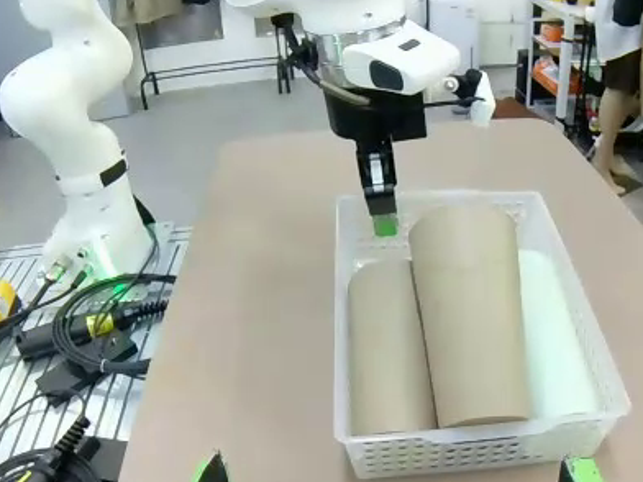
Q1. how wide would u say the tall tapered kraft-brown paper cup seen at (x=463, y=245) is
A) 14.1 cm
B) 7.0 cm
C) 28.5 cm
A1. B

